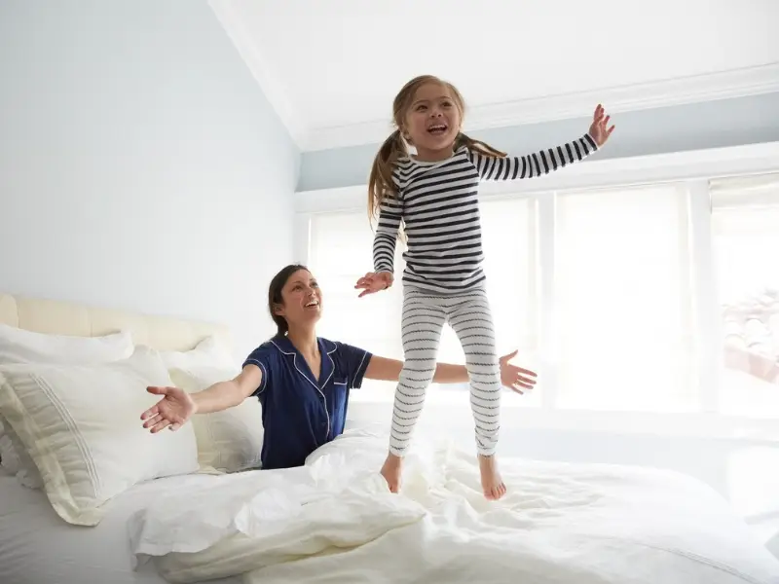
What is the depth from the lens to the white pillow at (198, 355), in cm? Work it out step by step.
Opposite edges: (159, 352), (231, 351)
Actual size parallel to the image plane ≈ 29.2 cm
Apparent size = √((231 - 159)² + (352 - 351)²) = 72 px
Focal length ≈ 600 px
Distance = focal length × actual size / apparent size = 600 × 29.2 / 72 = 243.3 cm
